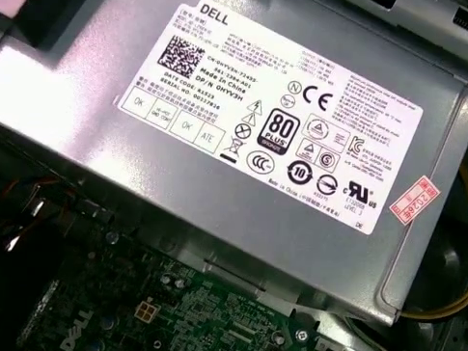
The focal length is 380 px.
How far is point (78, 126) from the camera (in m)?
0.102
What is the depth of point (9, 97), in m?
0.101
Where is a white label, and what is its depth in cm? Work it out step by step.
Location: (223, 85)
Opposite edges: (153, 48), (396, 171)
Size in pixels = sqrt((396 - 153)^2 + (171 - 48)^2) = 272 px
Actual size ≈ 7.7 cm
Distance = focal length * actual size / size in pixels = 380 * 7.7 / 272 = 10.8 cm
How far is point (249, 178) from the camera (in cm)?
10.4
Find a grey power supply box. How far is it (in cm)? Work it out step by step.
Location: (298, 131)
Opposite edges: (62, 35), (440, 210)
Size in pixels = sqrt((440 - 62)^2 + (210 - 35)^2) = 417 px
Actual size ≈ 11.7 cm
Distance = focal length * actual size / size in pixels = 380 * 11.7 / 417 = 10.7 cm
